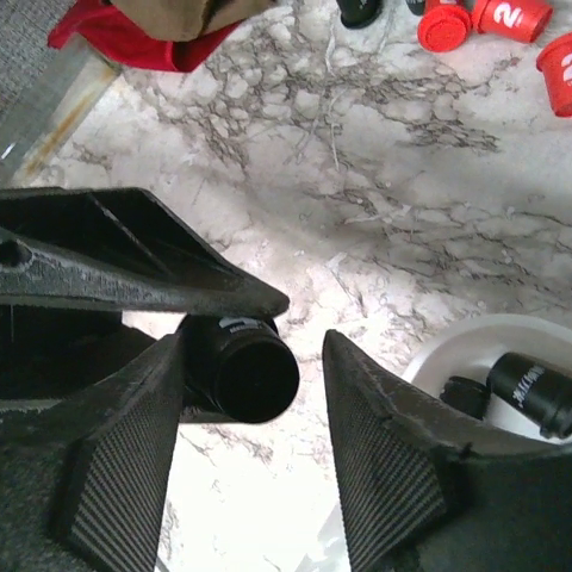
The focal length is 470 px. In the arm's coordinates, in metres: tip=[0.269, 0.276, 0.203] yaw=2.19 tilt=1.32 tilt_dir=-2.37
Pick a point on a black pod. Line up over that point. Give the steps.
Black pod: at (557, 399)
Going straight down, the gripper lands at: (243, 345)
Offset right in the image ≈ 0.086 m
Offset up in the image ≈ -0.002 m
Image right, in the arm's axes = (cos(yaw), sin(yaw)) = (cos(2.19), sin(2.19)) = (-0.580, 0.814)
Image up, in the arm's axes = (-sin(yaw), cos(yaw)) = (-0.814, -0.580)
Move = offset right * image right + offset up * image up = 0.086 * (-0.580, 0.814) + (-0.002) * (-0.814, -0.580) = (-0.048, 0.071) m
Goal = tip + move = (0.269, 0.276) + (-0.048, 0.071) = (0.221, 0.347) m
Length of the move = sqrt((-0.048)^2 + 0.071^2) = 0.086 m
Lined up to begin with (within 0.02 m)? 0.086 >= 0.02, so no
